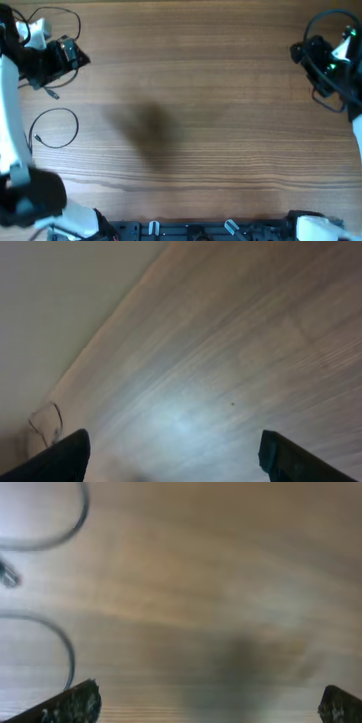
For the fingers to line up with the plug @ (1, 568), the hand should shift 0.222 m to the left.
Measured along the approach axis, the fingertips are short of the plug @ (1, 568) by 0.166 m.
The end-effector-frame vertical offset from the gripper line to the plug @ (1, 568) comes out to 0.007 m up.
